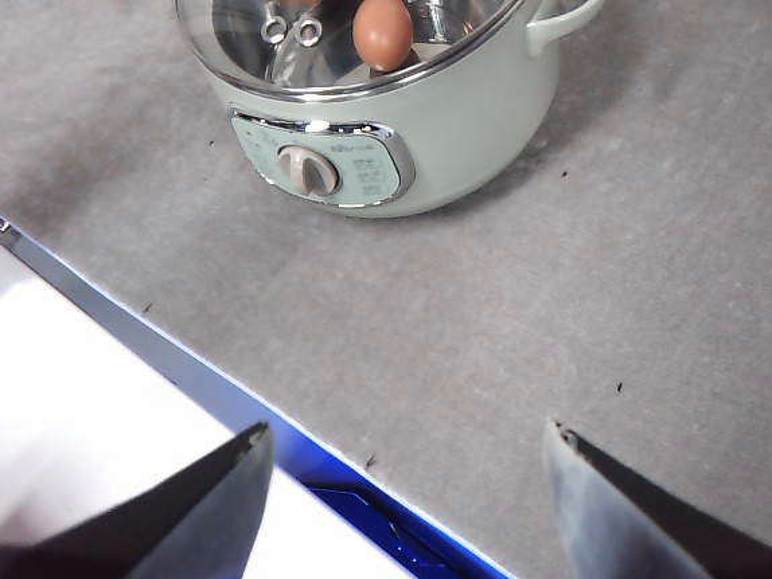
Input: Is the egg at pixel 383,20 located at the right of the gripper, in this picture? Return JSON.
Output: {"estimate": false}
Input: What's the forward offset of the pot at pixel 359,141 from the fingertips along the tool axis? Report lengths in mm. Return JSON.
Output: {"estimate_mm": 245}
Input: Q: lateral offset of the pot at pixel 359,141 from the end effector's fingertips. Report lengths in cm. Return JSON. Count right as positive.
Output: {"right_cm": -3.3}
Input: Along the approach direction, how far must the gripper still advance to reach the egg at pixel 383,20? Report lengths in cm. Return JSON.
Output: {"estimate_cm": 34.4}
